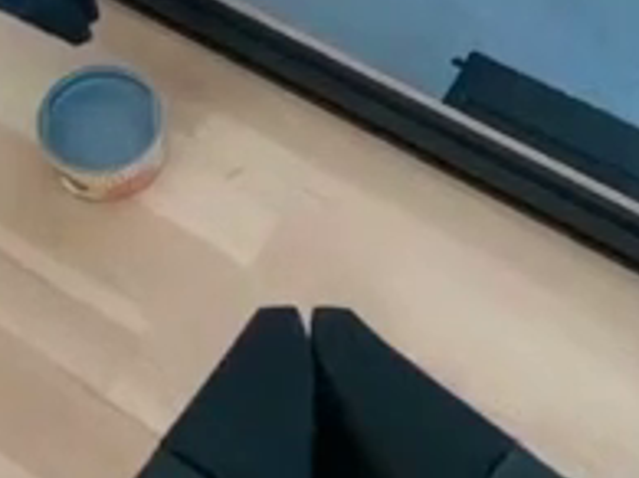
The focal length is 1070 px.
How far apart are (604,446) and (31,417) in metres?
0.268

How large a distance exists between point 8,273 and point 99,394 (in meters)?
0.081

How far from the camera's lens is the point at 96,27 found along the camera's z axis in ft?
1.947

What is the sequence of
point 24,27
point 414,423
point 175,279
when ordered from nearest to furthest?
1. point 414,423
2. point 175,279
3. point 24,27

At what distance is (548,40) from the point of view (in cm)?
163.1

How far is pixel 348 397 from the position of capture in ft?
0.281

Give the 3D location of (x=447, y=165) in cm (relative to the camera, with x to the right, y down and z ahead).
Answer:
(6.5, -3.9, 56.5)

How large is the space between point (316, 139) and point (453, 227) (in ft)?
0.282

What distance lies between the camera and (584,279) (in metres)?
0.547

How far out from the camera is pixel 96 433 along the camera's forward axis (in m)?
0.500

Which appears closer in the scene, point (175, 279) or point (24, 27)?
point (175, 279)

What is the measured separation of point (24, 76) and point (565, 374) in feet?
1.064

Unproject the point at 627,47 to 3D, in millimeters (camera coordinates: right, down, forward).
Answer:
(456, -290, 1633)

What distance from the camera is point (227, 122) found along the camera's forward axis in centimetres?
57.3

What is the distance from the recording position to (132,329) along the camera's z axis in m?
0.523

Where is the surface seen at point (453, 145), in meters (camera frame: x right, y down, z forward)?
(0.068, -0.050, 0.563)

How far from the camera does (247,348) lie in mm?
94

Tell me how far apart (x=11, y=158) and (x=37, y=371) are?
12.0 cm

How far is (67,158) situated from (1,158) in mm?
52

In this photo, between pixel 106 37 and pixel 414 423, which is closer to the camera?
pixel 414 423

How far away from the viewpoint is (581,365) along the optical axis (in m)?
0.529

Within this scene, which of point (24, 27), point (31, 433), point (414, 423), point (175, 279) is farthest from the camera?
point (24, 27)
